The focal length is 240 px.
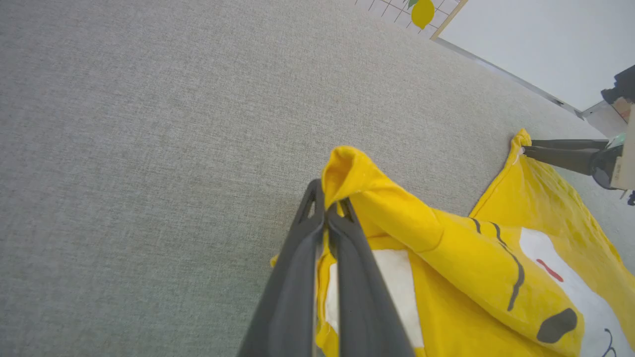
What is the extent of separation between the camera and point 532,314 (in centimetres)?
16.0

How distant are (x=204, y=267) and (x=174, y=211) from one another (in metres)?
0.038

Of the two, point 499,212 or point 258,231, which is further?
point 499,212

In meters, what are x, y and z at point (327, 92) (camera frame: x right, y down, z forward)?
(0.010, -0.069, 0.218)

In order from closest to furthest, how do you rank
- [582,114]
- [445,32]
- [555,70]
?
[445,32] < [555,70] < [582,114]

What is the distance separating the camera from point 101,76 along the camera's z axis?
161 millimetres

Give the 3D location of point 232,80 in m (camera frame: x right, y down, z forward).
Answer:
(-0.067, -0.071, 0.191)

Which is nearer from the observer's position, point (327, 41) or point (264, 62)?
point (264, 62)

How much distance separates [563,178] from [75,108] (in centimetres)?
49.4

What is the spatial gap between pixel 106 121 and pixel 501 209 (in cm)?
33.0

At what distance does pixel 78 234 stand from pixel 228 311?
0.091 metres

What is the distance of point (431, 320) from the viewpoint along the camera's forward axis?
16.1 cm

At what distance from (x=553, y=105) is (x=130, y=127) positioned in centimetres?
63.7

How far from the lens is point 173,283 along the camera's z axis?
0.426ft

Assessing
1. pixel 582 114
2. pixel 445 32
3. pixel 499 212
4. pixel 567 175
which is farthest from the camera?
pixel 582 114

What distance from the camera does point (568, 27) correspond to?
2.936ft

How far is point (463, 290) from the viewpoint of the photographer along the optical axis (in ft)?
0.530

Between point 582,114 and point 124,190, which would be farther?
point 582,114

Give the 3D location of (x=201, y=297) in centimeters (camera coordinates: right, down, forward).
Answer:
(-6.4, 7.1, 13.2)

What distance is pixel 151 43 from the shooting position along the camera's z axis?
183 mm

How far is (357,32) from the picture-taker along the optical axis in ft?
0.937

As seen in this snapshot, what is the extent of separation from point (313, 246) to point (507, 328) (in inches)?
7.89

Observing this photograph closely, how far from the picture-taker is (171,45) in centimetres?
18.8
